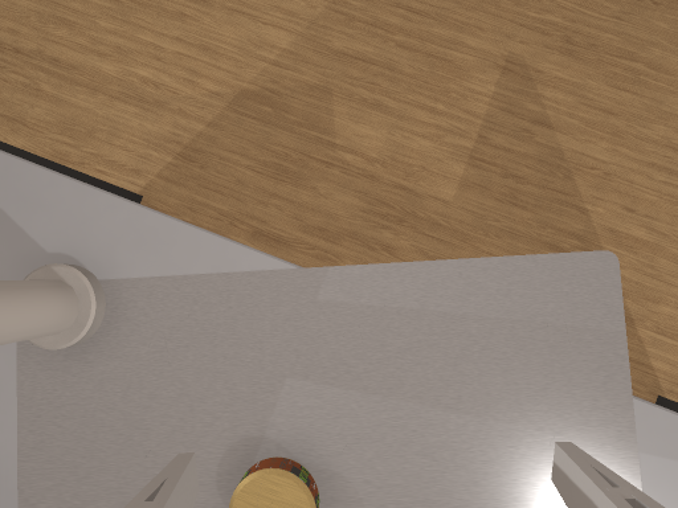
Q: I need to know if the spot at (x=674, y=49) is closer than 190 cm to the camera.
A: Yes.
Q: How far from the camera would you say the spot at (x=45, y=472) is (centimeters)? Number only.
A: 45.6
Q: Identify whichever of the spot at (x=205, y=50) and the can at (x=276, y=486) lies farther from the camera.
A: spot at (x=205, y=50)
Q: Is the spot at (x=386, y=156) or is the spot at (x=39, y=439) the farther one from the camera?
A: spot at (x=386, y=156)
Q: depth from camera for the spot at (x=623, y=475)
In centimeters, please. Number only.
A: 42.3
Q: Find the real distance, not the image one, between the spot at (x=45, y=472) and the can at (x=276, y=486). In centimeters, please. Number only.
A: 25.7
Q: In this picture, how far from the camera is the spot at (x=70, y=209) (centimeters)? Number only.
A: 47.3
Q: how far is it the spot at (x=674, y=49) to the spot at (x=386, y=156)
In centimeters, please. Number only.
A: 80.0
